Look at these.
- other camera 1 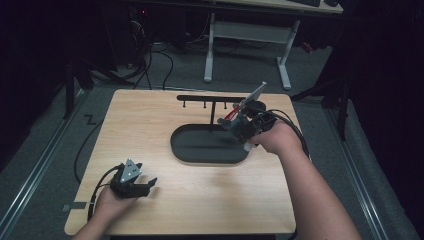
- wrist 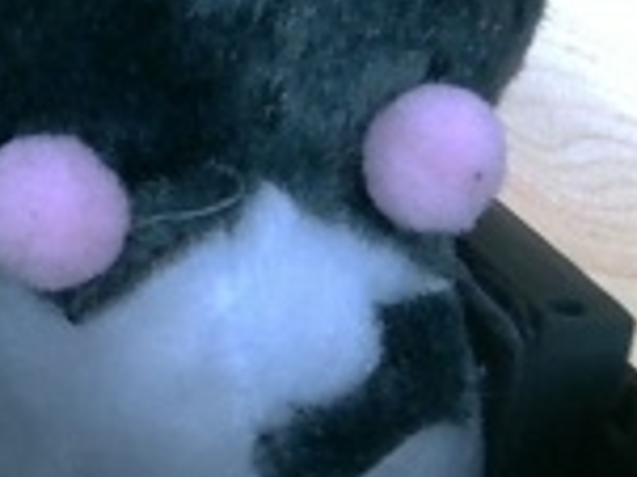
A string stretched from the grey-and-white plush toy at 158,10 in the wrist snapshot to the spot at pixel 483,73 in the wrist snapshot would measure 0.029 meters.
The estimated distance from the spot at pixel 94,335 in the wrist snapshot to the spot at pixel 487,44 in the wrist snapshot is 0.040 meters.
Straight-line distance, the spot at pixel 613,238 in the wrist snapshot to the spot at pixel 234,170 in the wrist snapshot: 0.247 meters.
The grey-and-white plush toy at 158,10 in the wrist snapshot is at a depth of 0.066 meters.
